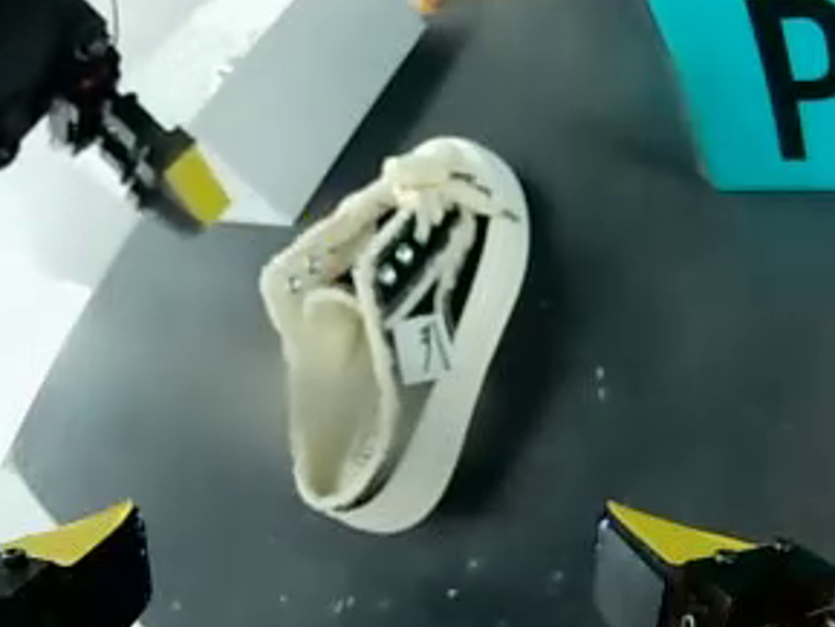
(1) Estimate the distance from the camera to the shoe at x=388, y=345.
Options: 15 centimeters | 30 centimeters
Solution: 30 centimeters
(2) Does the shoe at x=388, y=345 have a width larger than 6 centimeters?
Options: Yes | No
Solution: Yes
